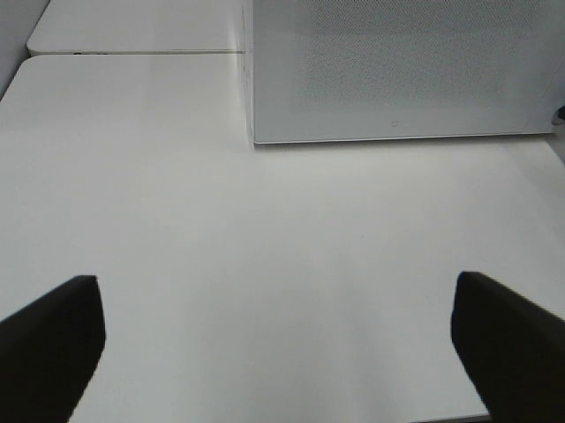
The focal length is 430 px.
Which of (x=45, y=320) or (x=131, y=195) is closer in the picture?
(x=45, y=320)

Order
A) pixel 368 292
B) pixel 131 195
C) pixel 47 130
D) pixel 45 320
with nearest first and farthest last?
pixel 45 320 → pixel 368 292 → pixel 131 195 → pixel 47 130

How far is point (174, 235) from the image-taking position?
0.446 m

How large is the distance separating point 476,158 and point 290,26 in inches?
11.20

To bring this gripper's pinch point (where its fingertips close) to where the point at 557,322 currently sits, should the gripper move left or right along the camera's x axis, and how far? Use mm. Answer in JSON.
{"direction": "right", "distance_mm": 57}

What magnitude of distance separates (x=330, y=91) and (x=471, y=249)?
22.1 centimetres

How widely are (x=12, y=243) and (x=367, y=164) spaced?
38.9 cm

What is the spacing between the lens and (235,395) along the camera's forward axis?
1.127 feet

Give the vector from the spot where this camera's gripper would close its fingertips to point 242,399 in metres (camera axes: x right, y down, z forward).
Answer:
(-0.030, 0.130, 0.221)

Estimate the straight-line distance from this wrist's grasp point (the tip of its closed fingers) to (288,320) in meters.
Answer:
0.279

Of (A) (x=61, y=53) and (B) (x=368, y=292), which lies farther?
(A) (x=61, y=53)

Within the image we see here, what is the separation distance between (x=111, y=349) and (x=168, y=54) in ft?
1.546

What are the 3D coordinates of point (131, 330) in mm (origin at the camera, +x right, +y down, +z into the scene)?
(-129, 119, 377)

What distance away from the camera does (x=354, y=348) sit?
371 millimetres

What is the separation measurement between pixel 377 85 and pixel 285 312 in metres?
0.262

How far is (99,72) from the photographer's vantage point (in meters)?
0.643

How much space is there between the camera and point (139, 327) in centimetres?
37.9

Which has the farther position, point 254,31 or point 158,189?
point 158,189

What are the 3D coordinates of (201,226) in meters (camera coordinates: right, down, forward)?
(-0.083, 0.035, 0.456)

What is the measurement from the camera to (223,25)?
2.451 ft

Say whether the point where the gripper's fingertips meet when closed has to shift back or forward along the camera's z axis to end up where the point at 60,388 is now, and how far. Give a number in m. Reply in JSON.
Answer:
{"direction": "back", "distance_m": 0.022}

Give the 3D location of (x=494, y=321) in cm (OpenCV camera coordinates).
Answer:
(4.9, 3.0, 10.1)

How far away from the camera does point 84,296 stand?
108 millimetres

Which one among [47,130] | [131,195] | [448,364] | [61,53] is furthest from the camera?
[61,53]

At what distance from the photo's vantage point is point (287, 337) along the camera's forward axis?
0.376 meters

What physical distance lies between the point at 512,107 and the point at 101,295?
0.496m

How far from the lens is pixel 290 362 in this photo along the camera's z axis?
362 millimetres
